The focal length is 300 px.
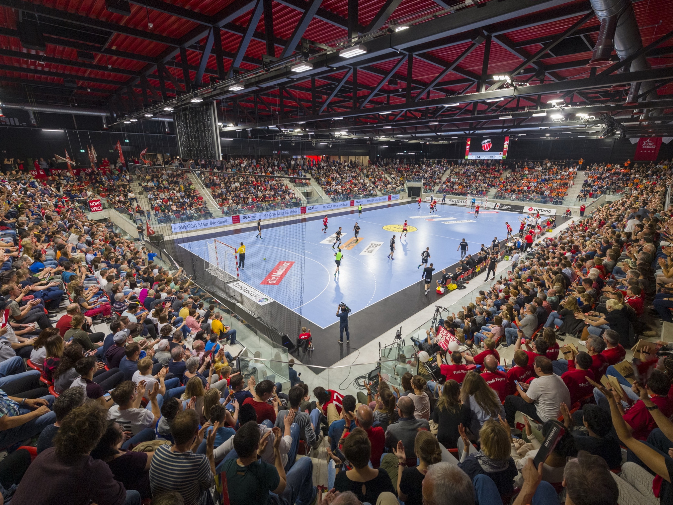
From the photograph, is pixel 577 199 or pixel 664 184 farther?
pixel 577 199

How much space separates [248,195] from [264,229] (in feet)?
9.51

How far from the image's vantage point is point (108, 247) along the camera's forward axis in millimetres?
11921

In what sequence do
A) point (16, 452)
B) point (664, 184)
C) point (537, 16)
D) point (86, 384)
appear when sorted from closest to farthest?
point (16, 452) → point (86, 384) → point (537, 16) → point (664, 184)

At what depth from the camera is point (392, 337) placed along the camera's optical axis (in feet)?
33.9

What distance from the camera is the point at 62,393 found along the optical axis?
2627mm

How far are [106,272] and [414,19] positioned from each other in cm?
964

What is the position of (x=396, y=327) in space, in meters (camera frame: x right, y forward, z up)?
(2.28, 10.97, -2.80)

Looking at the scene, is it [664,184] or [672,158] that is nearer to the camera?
[664,184]

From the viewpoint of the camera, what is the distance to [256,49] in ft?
31.9

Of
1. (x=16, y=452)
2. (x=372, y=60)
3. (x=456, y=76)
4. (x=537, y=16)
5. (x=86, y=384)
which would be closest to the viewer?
(x=16, y=452)

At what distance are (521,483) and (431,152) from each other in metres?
52.6

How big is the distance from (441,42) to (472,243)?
17048 millimetres

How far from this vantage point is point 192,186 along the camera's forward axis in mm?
22003

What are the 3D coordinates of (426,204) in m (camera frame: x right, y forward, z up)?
(12.84, 41.48, 6.78)

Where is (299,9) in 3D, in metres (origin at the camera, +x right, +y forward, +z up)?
(-0.72, 6.07, 4.94)

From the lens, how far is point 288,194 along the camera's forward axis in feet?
84.8

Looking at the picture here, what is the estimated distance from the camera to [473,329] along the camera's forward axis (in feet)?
25.5

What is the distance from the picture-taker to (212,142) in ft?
33.9

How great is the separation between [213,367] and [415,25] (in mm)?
7183

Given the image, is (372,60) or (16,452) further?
(372,60)

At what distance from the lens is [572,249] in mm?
11116

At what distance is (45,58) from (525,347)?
649 inches
